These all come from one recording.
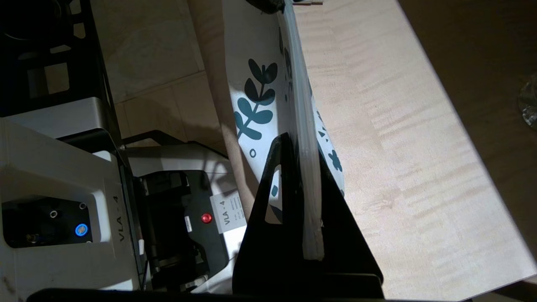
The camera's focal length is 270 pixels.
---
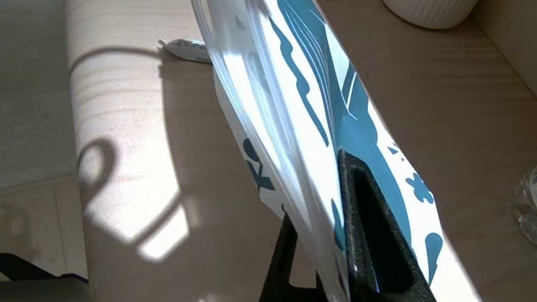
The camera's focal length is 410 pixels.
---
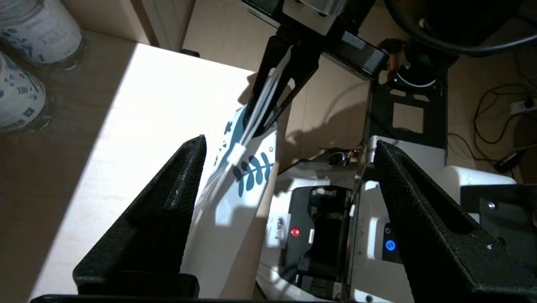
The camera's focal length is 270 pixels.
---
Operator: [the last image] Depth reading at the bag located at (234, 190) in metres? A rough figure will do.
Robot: 0.20 metres
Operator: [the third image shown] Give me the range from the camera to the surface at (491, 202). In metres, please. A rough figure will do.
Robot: 0.22 metres
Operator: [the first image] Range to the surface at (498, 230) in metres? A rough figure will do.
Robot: 0.22 metres
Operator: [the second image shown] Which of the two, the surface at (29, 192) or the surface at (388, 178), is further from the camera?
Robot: the surface at (29, 192)
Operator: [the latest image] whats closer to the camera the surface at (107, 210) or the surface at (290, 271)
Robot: the surface at (107, 210)
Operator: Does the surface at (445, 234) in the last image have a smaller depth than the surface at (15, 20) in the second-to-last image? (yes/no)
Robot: yes
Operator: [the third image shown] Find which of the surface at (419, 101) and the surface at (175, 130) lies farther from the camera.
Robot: the surface at (419, 101)
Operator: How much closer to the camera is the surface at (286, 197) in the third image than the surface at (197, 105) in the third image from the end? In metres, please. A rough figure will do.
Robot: 0.22 metres
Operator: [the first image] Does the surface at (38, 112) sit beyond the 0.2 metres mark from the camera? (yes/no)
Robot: yes
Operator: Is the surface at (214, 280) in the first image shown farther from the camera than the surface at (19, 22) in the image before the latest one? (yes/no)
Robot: no
